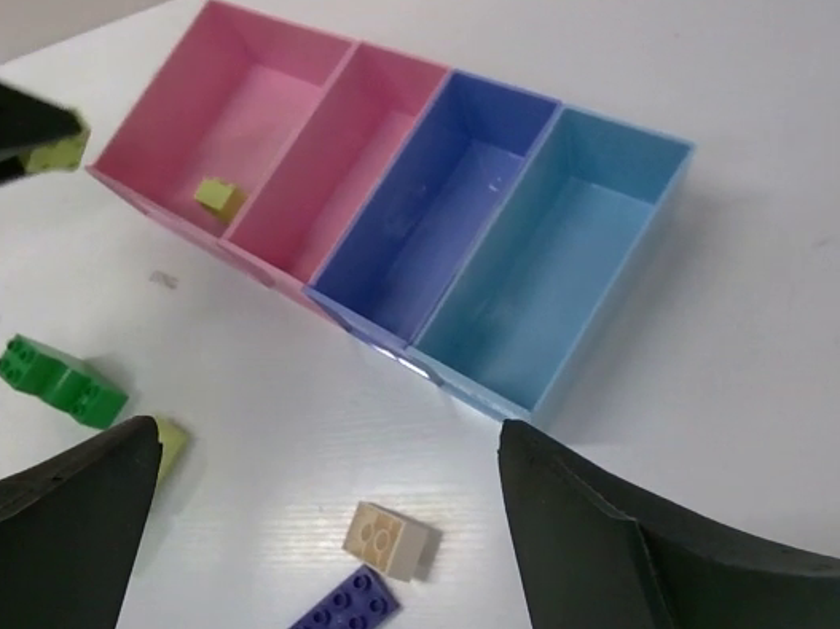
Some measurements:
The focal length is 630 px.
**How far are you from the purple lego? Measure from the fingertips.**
10 inches

